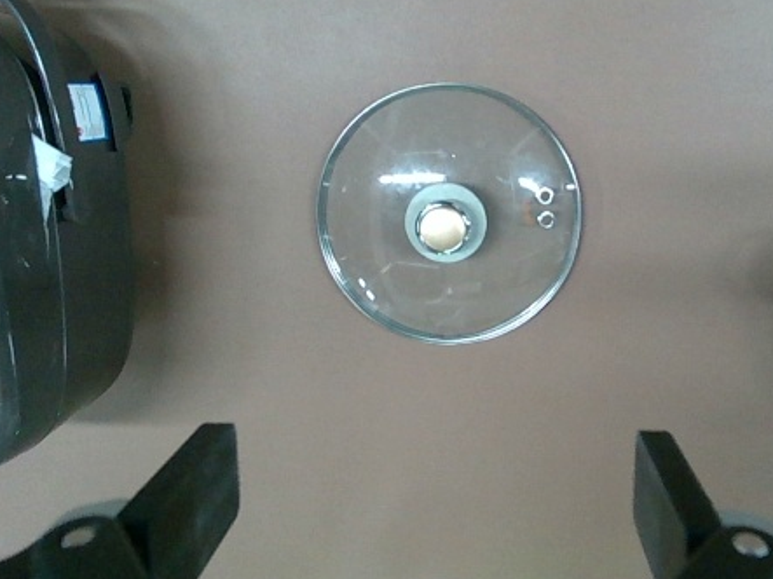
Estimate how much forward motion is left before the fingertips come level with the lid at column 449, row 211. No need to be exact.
0.40 metres
